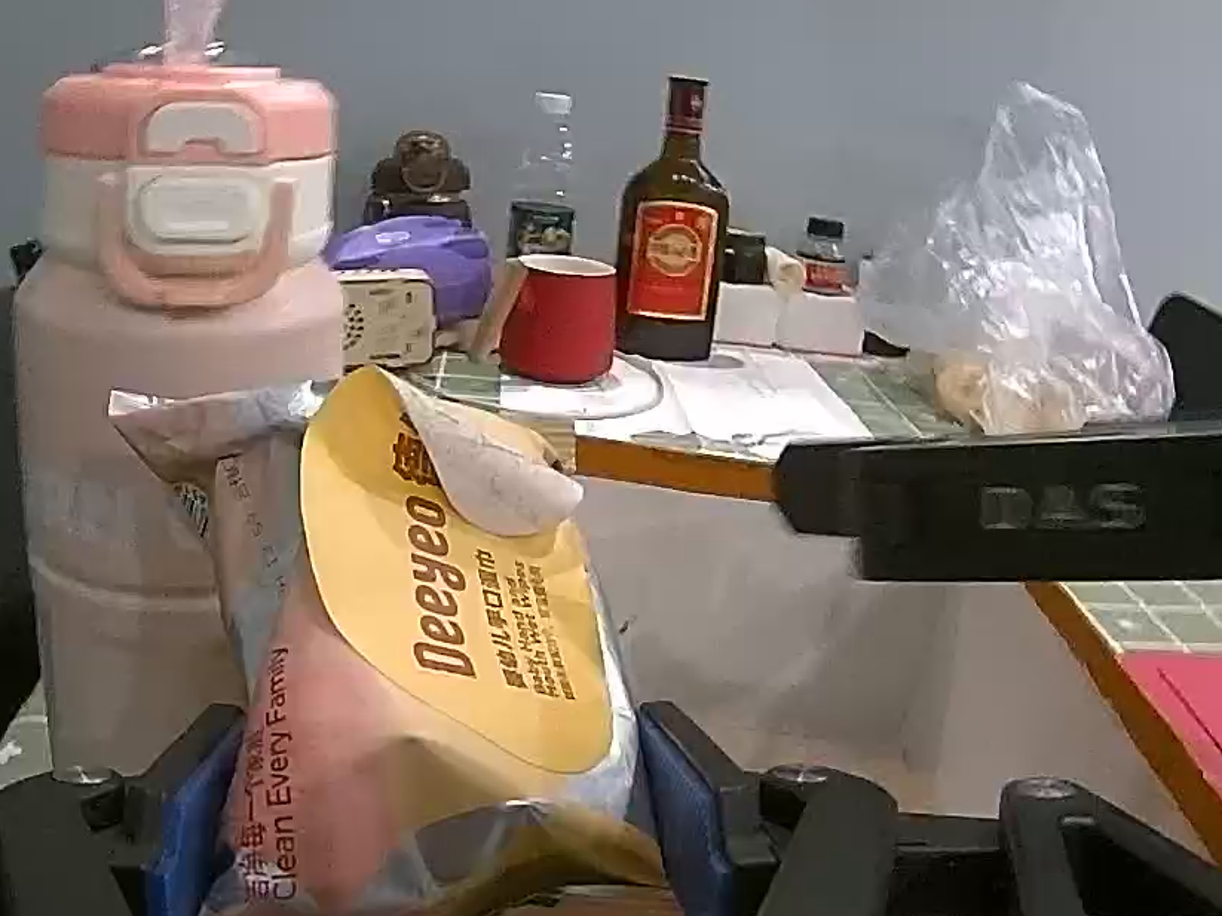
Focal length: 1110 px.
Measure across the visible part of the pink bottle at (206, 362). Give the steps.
Actual size ≈ 7.2 cm
Endpoints: (17, 362), (339, 362)
Size in the image = 339 - 17 = 322 px
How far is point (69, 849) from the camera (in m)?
0.089
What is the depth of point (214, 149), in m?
0.206
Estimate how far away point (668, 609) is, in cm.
40.5
